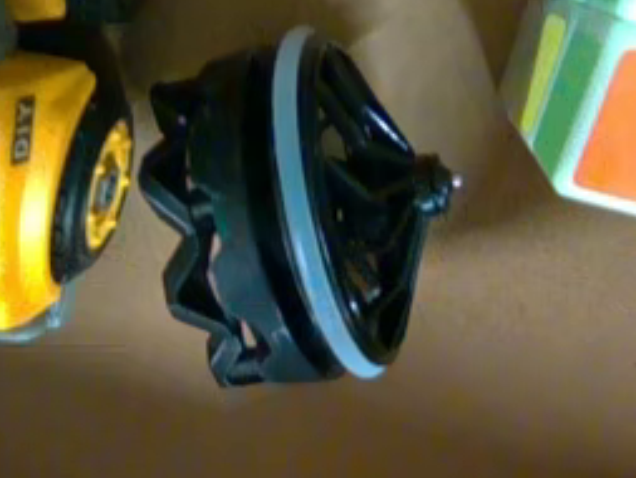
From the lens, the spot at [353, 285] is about 10.8 centimeters away.
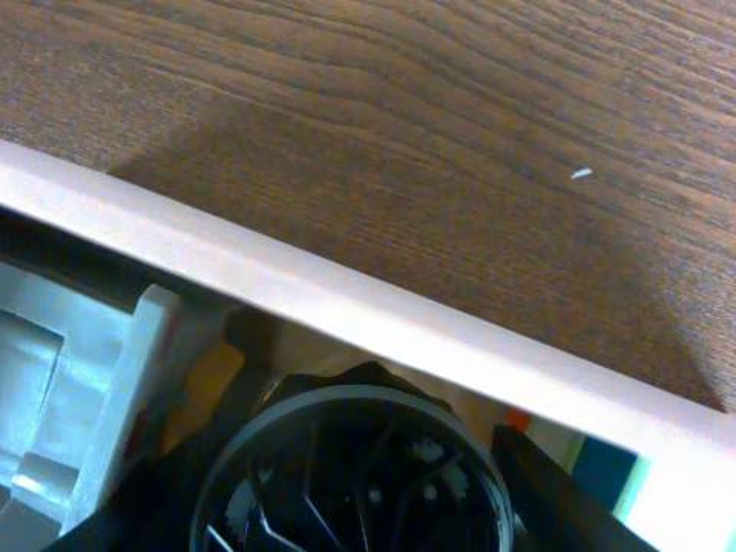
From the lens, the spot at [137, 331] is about 6.9 centimeters away.
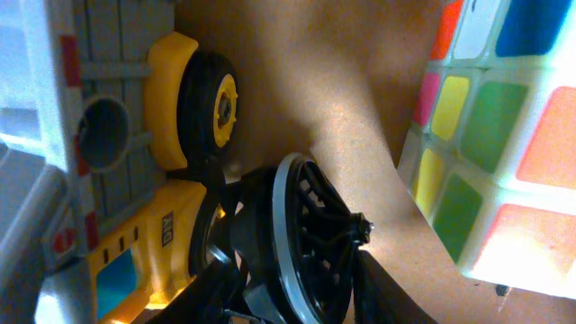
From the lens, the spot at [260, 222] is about 9.1 centimeters away.
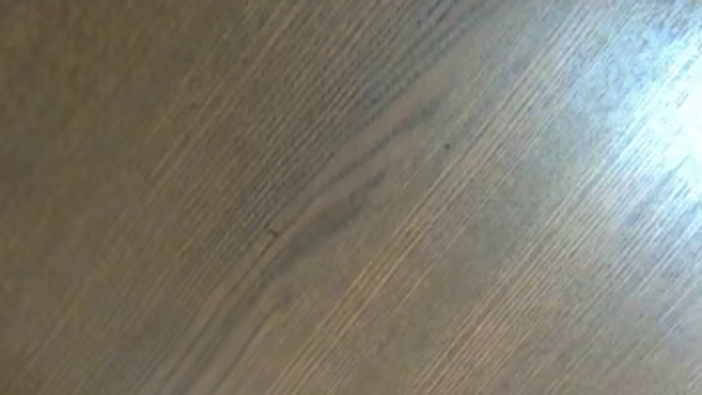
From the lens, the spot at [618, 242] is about 32.4 centimeters away.
